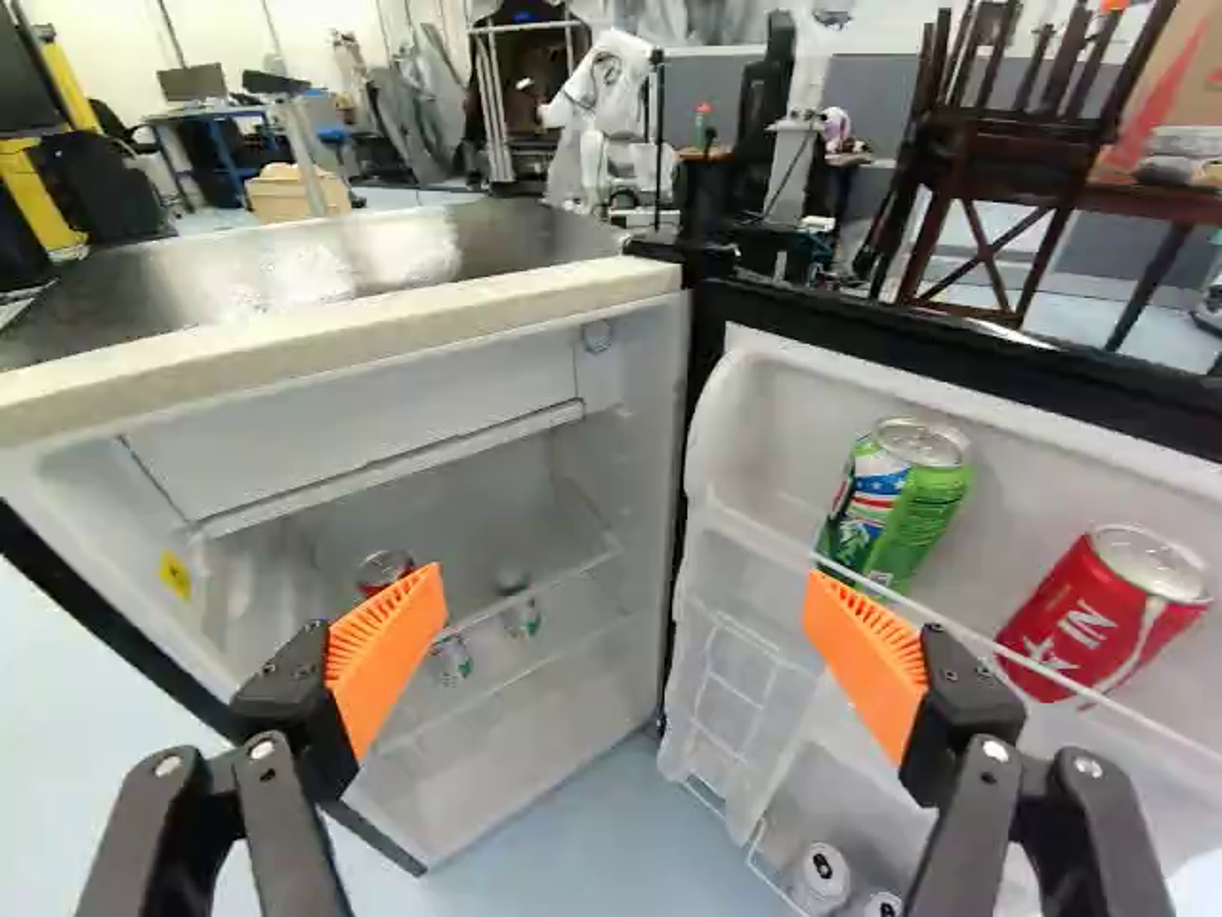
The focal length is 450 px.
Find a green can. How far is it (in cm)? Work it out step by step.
Position in the image: (905, 482)
Endpoints: (857, 572), (932, 424)
Span in pixels = √((932 - 857)² + (572 - 424)²) = 166 px
Actual span ≈ 10.2 cm
Distance = focal length · actual span / span in pixels = 450 · 10.2 / 166 = 27.7 cm
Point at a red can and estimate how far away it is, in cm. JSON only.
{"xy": [1127, 591], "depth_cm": 20.5}
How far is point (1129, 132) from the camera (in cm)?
145.0
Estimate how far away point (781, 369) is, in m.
0.335
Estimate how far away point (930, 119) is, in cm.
154.2
